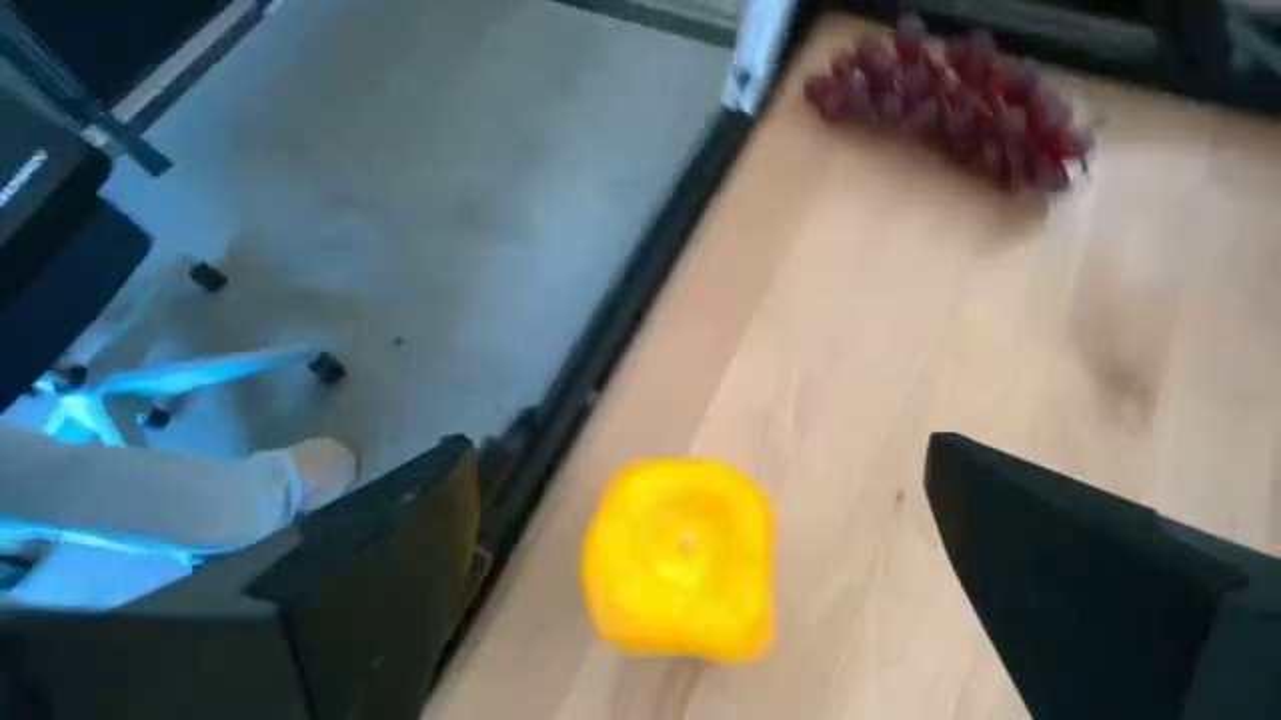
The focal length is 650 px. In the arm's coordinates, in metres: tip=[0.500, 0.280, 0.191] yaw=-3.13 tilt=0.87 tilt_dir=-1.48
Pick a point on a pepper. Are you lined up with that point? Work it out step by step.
Pepper: pixel (681, 559)
Where the gripper would land if it went straight down: (702, 592)
Offset right in the picture ~ -0.006 m
Offset up in the picture ~ 0.011 m
Picture right, in the arm's axes = (cos(yaw), sin(yaw)) = (cos(-3.13), sin(-3.13)) = (-1.000, -0.012)
Picture up, in the arm's axes = (-sin(yaw), cos(yaw)) = (0.012, -1.000)
Move = offset right * picture right + offset up * picture up = -0.006 * (-1.000, -0.012) + 0.011 * (0.012, -1.000) = (0.006, -0.011) m
New position = tip + move = (0.500, 0.280) + (0.006, -0.011) = (0.506, 0.269) m
Length of the move = sqrt(0.006**2 + (-0.011)**2) = 0.013 m
Lined up (within 0.02 m)? 0.013 < 0.02, so yes
